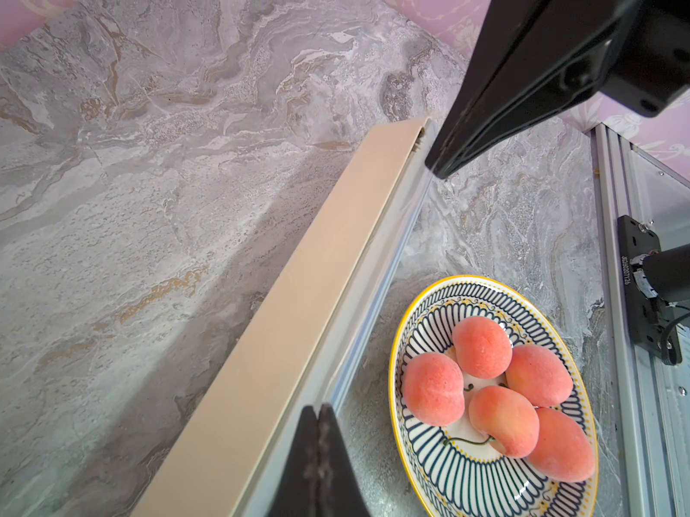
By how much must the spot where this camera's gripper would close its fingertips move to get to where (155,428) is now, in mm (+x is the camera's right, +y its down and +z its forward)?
(-121, 61, 94)

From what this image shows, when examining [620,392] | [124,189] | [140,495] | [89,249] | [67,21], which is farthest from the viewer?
[620,392]

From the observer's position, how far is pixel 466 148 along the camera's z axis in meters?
0.145

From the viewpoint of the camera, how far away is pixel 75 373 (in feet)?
0.595

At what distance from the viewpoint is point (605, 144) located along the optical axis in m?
0.580

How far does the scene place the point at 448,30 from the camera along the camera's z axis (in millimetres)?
555

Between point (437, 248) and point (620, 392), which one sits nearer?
point (437, 248)

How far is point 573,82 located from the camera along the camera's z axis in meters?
0.137

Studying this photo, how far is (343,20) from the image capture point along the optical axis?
1.400 feet

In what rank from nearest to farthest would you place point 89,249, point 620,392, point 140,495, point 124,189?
1. point 140,495
2. point 89,249
3. point 124,189
4. point 620,392

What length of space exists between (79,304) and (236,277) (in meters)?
0.113

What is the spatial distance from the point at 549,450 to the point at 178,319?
312 mm

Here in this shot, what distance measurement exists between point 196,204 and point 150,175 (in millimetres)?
47

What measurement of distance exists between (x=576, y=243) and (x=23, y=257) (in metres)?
0.609

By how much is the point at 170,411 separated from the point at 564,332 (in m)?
0.417

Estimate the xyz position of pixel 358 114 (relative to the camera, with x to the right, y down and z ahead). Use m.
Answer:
(0.015, -0.172, 0.369)

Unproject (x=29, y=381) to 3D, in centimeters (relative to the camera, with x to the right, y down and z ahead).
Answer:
(-20.5, 7.5, 17.1)

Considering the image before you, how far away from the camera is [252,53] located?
340mm

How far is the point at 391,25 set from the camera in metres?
0.467

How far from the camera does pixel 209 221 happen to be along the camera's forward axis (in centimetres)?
25.1

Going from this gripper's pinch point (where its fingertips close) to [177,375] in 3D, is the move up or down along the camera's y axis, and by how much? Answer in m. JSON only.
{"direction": "down", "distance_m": 0.032}

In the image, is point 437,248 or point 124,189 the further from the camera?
point 437,248

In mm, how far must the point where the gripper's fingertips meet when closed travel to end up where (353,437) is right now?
164

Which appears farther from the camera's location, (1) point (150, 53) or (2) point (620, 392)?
(2) point (620, 392)

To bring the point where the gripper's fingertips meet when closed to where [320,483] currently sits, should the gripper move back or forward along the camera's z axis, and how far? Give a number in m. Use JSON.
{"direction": "back", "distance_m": 0.031}

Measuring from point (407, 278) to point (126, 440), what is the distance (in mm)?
263

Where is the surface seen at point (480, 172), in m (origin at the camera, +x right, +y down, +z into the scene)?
(0.183, -0.110, 0.416)
